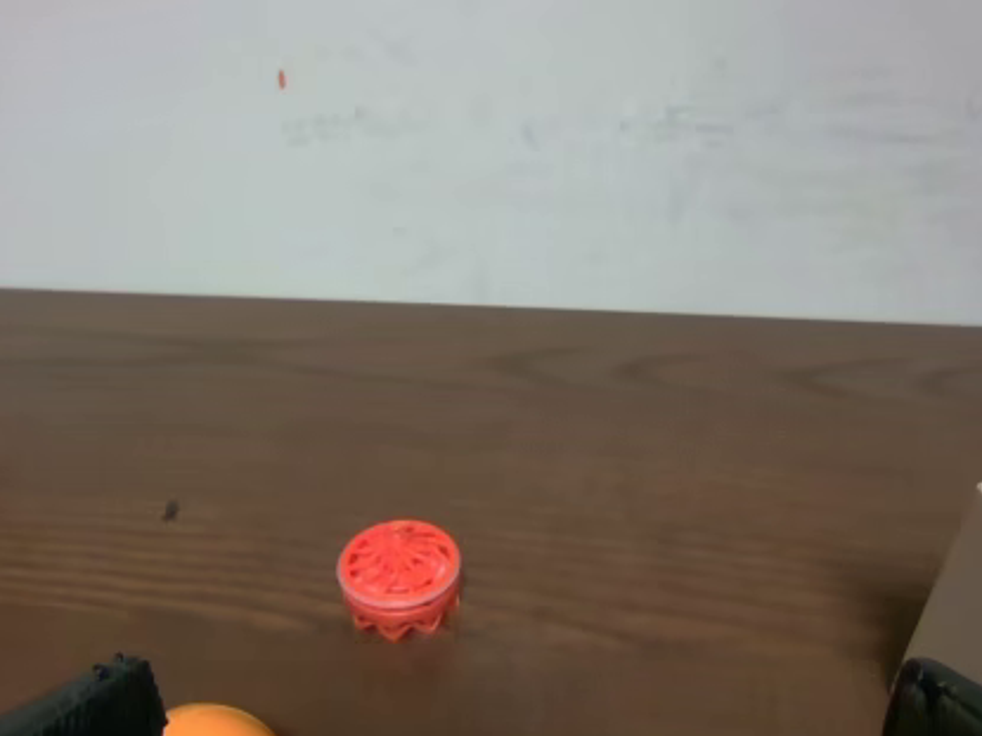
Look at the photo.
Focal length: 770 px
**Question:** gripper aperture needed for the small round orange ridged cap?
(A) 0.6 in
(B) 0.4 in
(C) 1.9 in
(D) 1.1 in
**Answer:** (C) 1.9 in

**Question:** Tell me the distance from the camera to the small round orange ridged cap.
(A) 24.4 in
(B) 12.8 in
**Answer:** (B) 12.8 in

